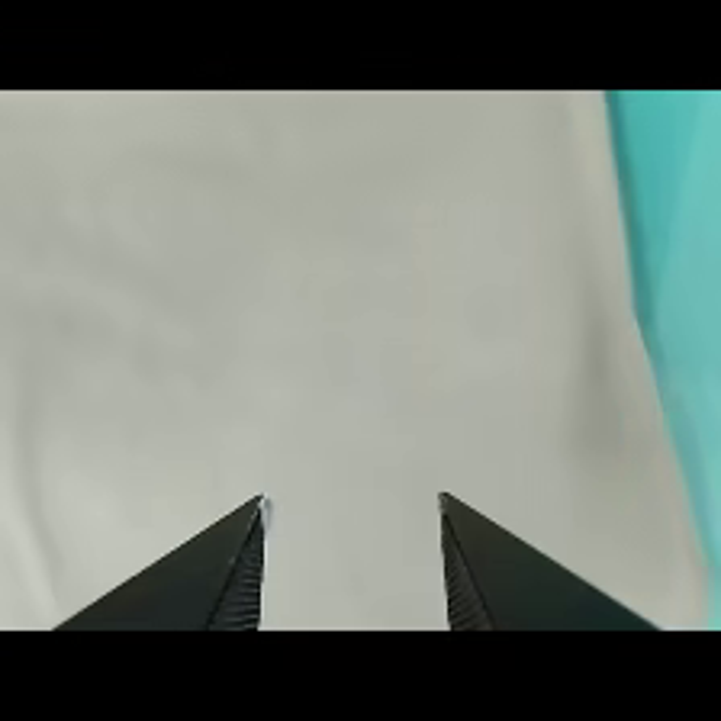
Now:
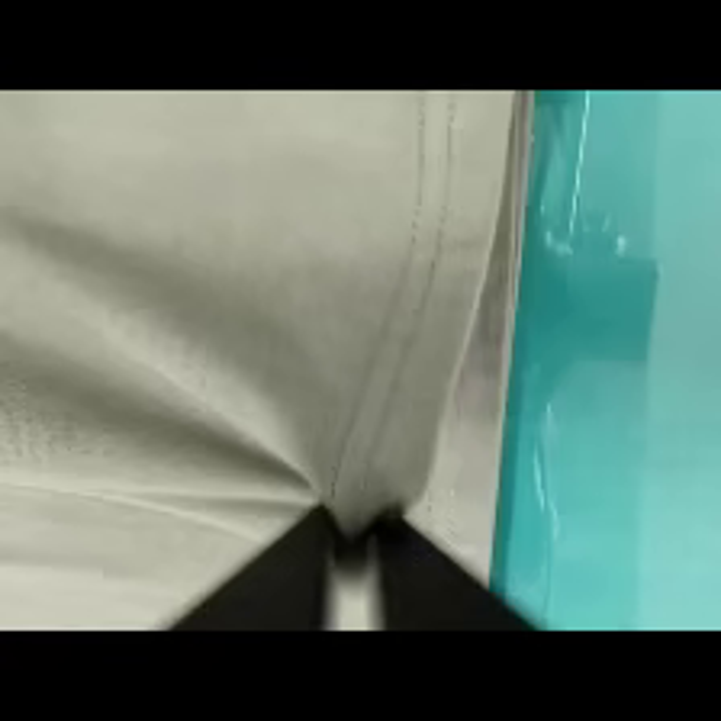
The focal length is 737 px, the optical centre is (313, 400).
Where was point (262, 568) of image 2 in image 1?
on the gripper
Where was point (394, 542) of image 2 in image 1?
on the gripper
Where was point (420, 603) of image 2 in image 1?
on the gripper
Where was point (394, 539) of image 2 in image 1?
on the gripper
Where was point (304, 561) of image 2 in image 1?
on the gripper
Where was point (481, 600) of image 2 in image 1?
on the gripper
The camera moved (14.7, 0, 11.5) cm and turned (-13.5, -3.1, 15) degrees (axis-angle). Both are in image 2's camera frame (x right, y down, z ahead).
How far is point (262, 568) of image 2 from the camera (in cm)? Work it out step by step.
Match in image 1: it moves with the camera, so can't triangulate
Depth by eye ≈ 12.6 cm
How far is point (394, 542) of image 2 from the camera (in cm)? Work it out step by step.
Match in image 1: it moves with the camera, so can't triangulate
Depth by eye ≈ 14.5 cm
